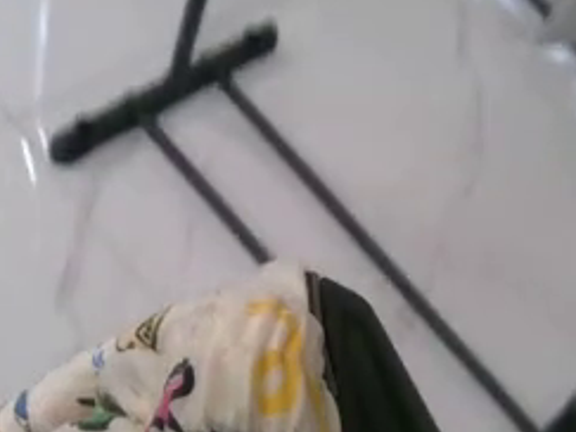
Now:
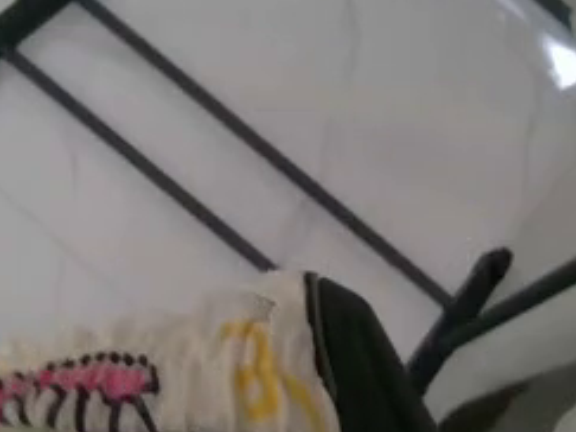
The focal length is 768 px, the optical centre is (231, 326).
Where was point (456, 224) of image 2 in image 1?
[556, 358]
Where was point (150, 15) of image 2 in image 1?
[285, 108]
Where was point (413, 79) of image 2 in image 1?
[531, 207]
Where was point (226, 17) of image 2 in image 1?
[357, 121]
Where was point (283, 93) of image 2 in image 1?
[400, 201]
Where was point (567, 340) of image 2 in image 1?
out of view
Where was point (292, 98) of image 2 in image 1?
[409, 207]
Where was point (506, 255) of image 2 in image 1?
out of view
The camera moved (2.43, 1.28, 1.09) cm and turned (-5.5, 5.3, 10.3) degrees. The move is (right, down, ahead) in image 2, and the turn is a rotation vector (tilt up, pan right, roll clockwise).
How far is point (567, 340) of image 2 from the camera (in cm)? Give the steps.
In image 1: out of view, so can't triangulate
Estimated depth: about 113.9 cm
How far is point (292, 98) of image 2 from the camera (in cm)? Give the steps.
In image 1: (409, 207)
Lens distortion: small
With the camera's turn undone = (409, 207) rotated by (5.5, -5.3, -10.3) degrees = (308, 109)
Parallax in x = 308 - 292 = 16 px
Pixels from centre = 308 - 231 = 77 px
Depth = (focal length * move right - pixels from centre * move ahead) / parallax = (768 * 2.43 - 77 * 1.09) / 16 = (1866.24 - 83.93) / 16 = 1782.31 / 16 = 111.4 cm
